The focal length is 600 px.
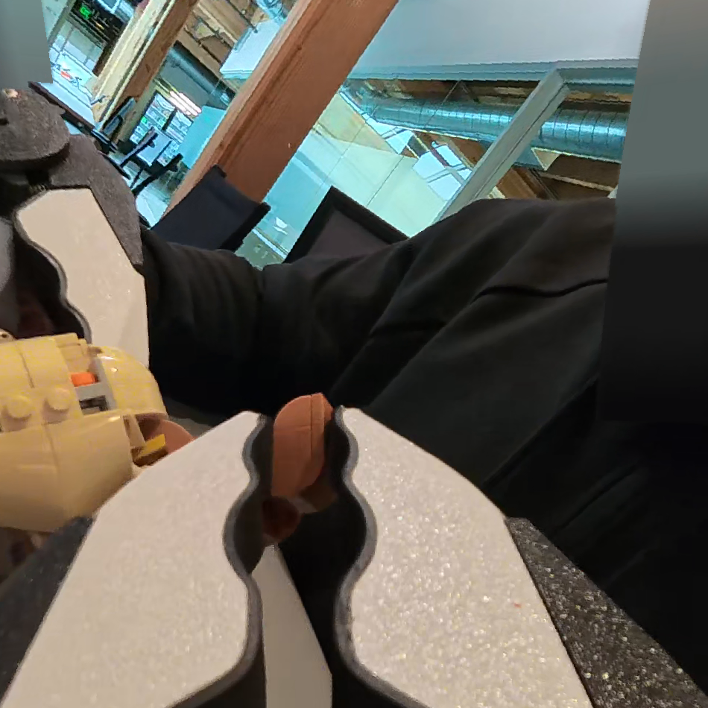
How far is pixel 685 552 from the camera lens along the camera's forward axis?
0.749ft

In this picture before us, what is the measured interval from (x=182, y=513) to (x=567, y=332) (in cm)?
28.4

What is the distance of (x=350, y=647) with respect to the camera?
0.067 m

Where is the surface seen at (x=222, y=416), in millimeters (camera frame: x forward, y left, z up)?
(495, 112, -56)

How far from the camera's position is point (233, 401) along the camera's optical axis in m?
0.480

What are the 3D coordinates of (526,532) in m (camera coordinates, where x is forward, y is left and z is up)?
(0.091, -0.026, -0.028)

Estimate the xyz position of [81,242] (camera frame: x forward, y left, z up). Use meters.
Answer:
(0.190, 0.086, 0.033)

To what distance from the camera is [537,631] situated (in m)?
0.072

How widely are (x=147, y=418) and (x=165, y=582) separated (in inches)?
3.06

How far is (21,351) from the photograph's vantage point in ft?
0.418

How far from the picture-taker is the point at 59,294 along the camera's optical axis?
17.9 centimetres

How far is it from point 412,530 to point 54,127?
0.658ft

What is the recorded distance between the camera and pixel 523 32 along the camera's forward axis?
147.24 inches

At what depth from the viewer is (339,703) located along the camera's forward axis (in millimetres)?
69

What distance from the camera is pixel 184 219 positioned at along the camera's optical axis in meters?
1.247
